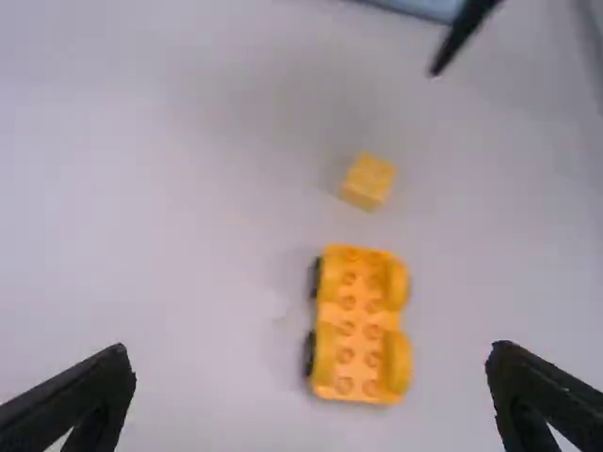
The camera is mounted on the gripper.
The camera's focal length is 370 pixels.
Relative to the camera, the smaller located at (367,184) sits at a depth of 0.278 m.
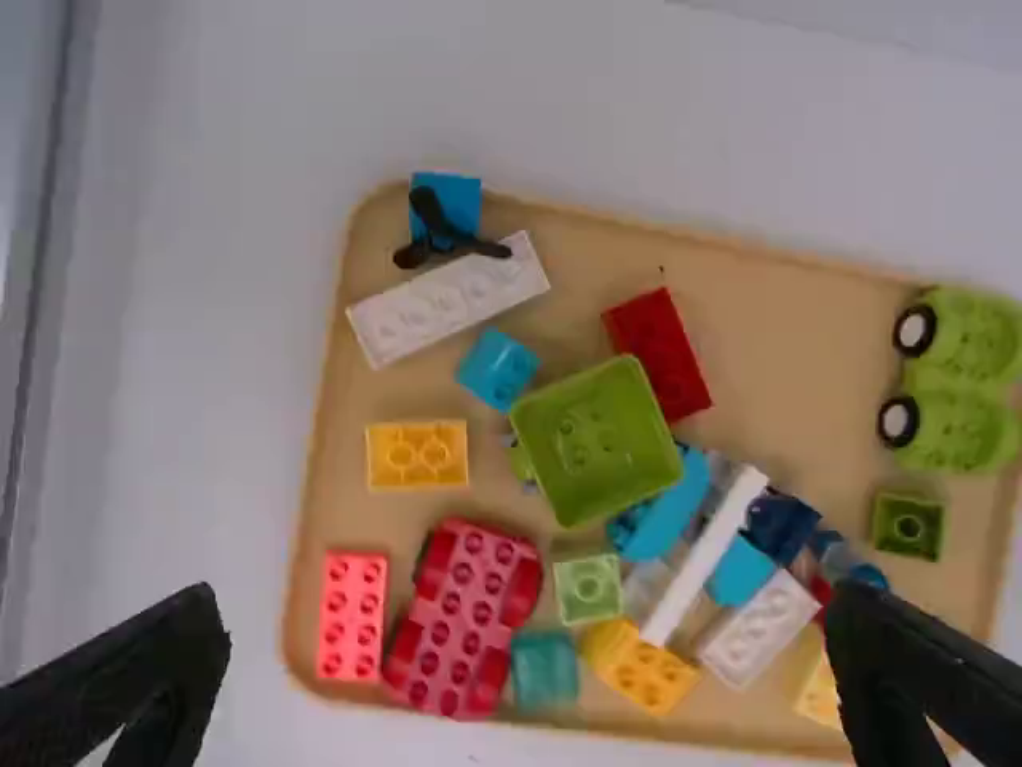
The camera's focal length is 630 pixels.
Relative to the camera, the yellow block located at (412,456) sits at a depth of 0.298 m.
